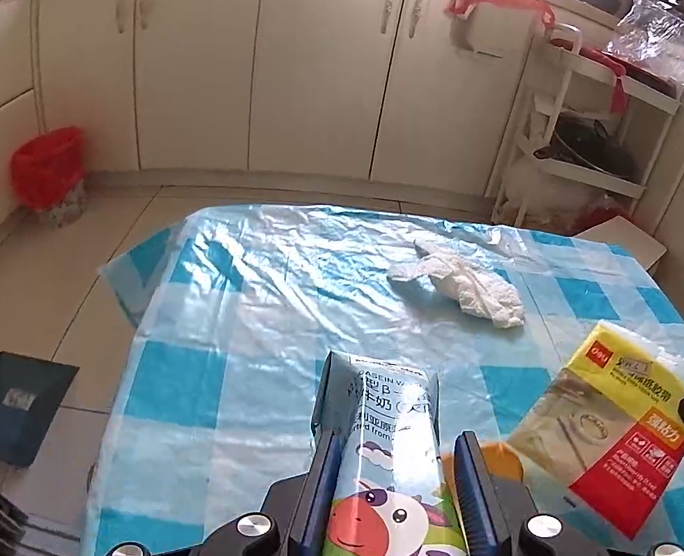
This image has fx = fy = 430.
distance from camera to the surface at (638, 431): 0.186 meters.
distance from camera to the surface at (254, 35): 1.010 meters.
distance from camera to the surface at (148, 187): 1.288 meters.
